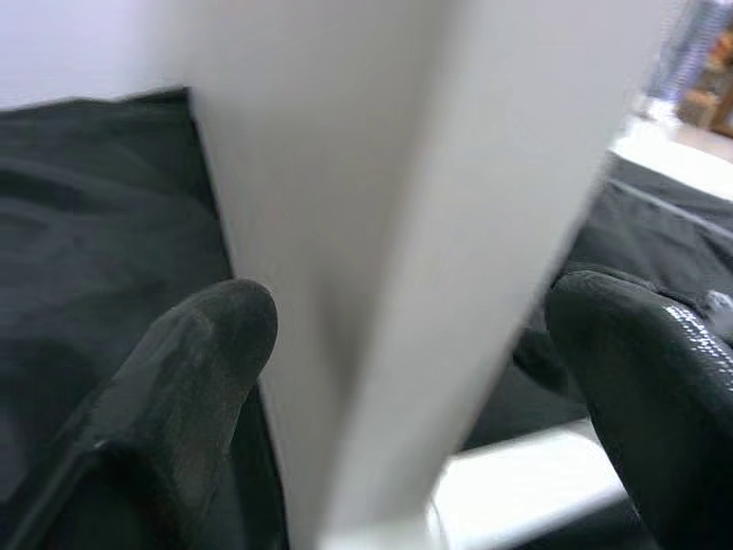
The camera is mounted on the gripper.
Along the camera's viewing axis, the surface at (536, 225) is 8.9 centimetres out.
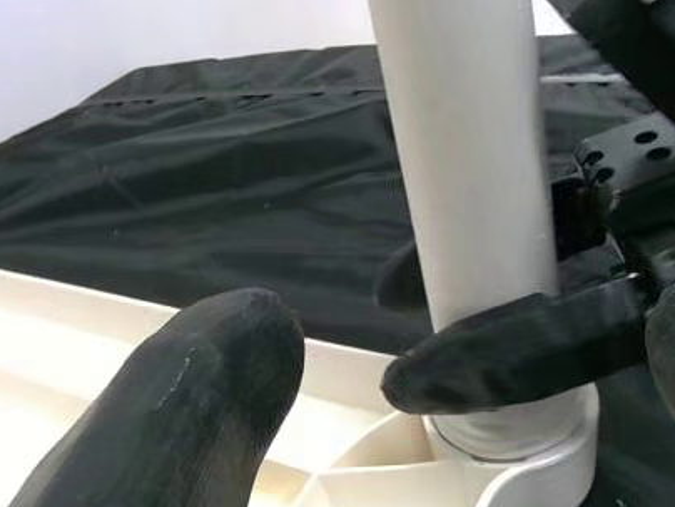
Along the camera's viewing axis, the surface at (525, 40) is 15.1 centimetres out.
